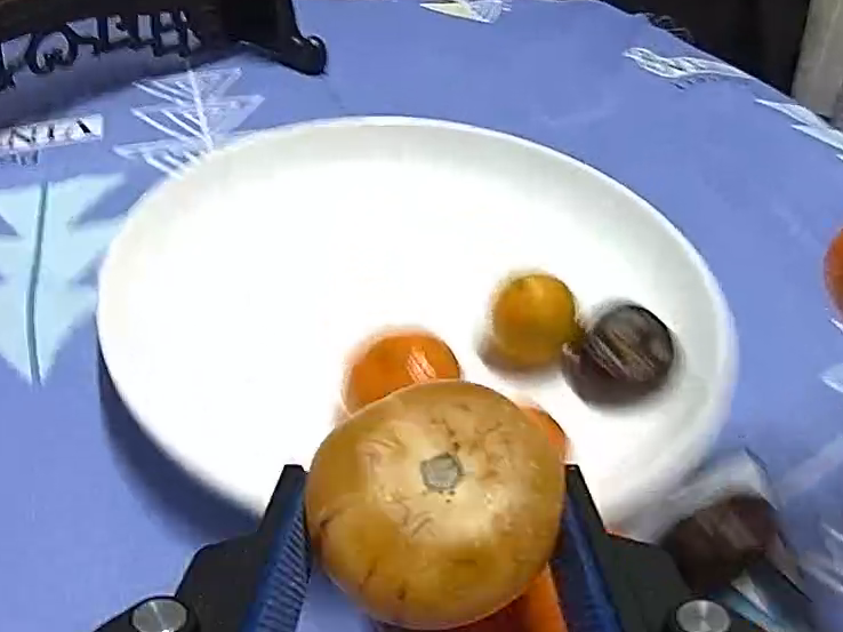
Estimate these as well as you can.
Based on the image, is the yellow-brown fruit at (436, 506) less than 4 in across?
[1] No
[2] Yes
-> [2] Yes
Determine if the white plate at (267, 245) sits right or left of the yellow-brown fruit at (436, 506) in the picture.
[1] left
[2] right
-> [1] left
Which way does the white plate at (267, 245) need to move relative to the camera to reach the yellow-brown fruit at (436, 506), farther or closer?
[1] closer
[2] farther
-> [1] closer
